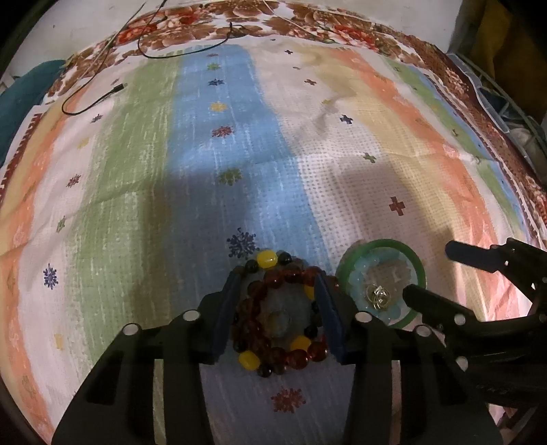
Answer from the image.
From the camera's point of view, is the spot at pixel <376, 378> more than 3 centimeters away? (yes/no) Yes.
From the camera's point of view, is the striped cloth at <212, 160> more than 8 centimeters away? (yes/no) Yes.
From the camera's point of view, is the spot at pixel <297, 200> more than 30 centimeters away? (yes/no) No.
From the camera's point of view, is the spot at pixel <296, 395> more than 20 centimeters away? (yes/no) No.
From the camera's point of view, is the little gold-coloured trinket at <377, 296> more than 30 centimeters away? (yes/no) No.
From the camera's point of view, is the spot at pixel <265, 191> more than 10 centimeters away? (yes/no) Yes.
